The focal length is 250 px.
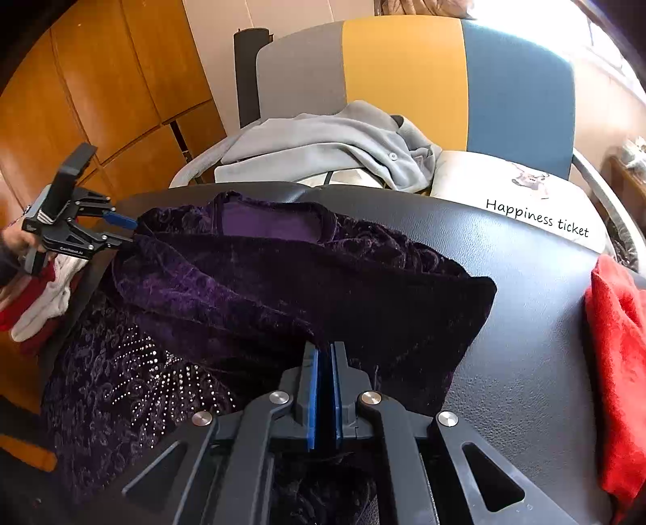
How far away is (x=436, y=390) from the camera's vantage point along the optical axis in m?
0.14

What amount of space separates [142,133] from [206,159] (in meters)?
0.50

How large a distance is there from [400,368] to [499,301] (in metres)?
0.12

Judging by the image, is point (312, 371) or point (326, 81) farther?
point (326, 81)

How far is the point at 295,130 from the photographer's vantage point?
0.62m

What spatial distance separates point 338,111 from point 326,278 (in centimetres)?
75.5

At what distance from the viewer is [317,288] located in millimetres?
189

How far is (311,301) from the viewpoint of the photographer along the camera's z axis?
18.3 centimetres

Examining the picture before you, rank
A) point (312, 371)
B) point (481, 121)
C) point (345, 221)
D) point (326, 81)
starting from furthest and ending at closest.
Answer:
point (326, 81) → point (481, 121) → point (345, 221) → point (312, 371)

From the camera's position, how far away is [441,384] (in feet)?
0.46

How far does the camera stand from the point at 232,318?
0.17 meters

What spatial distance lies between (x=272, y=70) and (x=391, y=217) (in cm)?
85.0

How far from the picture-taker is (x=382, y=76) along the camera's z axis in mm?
554

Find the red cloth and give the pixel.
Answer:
(617,355)

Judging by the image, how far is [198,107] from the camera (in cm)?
95.3

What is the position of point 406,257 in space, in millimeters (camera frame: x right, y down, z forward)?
(77, -18, 215)

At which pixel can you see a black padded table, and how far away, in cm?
(525, 315), 16.2 cm

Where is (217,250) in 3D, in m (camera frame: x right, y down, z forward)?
(-0.101, -0.027, 0.227)
